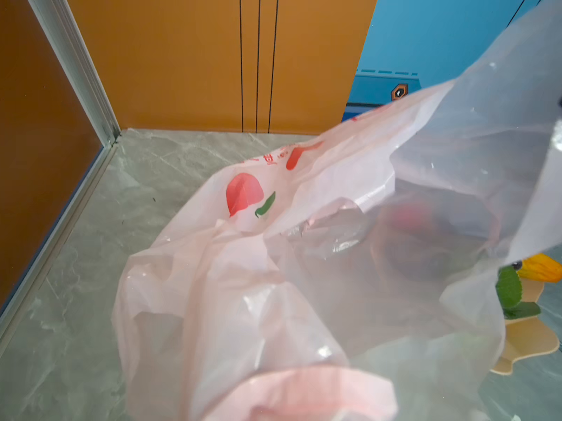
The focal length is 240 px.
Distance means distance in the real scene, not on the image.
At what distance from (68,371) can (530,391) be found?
594 mm

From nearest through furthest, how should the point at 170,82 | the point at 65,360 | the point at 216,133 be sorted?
the point at 65,360 → the point at 170,82 → the point at 216,133

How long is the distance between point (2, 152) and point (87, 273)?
8.02 inches

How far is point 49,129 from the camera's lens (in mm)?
418

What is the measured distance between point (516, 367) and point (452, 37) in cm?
62.3

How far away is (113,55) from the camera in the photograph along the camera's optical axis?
1.597 ft

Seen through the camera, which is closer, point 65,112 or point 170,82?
point 65,112

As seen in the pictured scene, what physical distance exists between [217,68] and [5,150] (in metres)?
0.389

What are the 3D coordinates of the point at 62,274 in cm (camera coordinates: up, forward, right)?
(-8.9, 35.0, -32.6)

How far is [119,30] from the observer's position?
0.457 metres

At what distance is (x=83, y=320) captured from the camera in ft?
1.040

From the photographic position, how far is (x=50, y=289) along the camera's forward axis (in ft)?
1.103

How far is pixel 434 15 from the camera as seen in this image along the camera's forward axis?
0.511 m

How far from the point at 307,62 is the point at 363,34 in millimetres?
131

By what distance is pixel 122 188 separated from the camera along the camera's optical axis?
1.515 feet

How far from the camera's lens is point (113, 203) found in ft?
1.436

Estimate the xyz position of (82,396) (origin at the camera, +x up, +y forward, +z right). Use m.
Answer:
(-0.200, 0.271, -0.227)

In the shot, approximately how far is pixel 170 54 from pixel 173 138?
169 mm

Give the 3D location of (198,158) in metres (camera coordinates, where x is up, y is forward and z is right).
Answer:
(0.112, 0.539, -0.189)

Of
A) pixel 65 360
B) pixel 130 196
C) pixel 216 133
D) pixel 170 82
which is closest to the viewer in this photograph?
pixel 65 360

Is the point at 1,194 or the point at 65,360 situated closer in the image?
the point at 65,360

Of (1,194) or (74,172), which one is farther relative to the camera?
(74,172)

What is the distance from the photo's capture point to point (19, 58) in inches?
14.29
